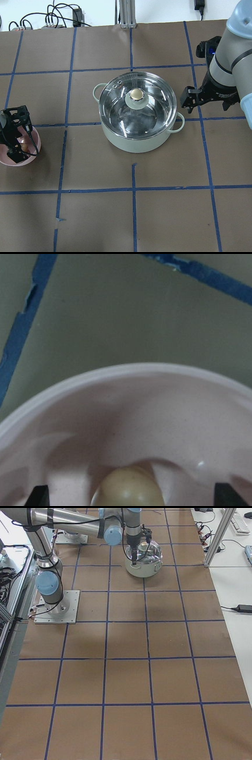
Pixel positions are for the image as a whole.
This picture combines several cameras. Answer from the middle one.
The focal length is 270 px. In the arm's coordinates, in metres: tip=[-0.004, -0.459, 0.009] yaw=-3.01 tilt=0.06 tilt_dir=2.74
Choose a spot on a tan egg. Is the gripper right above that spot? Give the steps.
Tan egg: at (127, 502)
Where the gripper would land: (129, 491)
Gap right in the picture ≈ -0.004 m
Gap up in the picture ≈ 0.003 m
Picture right, in the arm's axes = (cos(yaw), sin(yaw)) = (cos(-3.01), sin(-3.01)) = (-0.991, -0.131)
Picture up, in the arm's axes = (-sin(yaw), cos(yaw)) = (0.131, -0.991)
Move = gap right · picture right + gap up · picture up = -0.004 · (-0.991, -0.131) + 0.003 · (0.131, -0.991) = (0.004, -0.002) m
New position = tip + move = (-0.004, -0.459) + (0.004, -0.002) = (0.000, -0.461) m
Length of the move = √(0.004² + (-0.002)²) = 0.004 m
Lined up (within 0.02 m)? 0.004 < 0.02, so yes
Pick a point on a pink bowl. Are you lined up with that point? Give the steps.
Pink bowl: at (154, 399)
Where the gripper would land: (129, 491)
Gap right in the picture ≈ 0.015 m
Gap up in the picture ≈ 0.053 m
Picture right, in the arm's axes = (cos(yaw), sin(yaw)) = (cos(-3.01), sin(-3.01)) = (-0.991, -0.131)
Picture up, in the arm's axes = (-sin(yaw), cos(yaw)) = (0.131, -0.991)
Move = gap right · picture right + gap up · picture up = 0.015 · (-0.991, -0.131) + 0.053 · (0.131, -0.991) = (-0.008, -0.054) m
New position = tip + move = (-0.004, -0.459) + (-0.008, -0.054) = (-0.012, -0.513) m
Length of the move = √((-0.008)² + (-0.054)²) = 0.055 m
Lined up (within 0.02 m)? 0.055 ≥ 0.02, so no
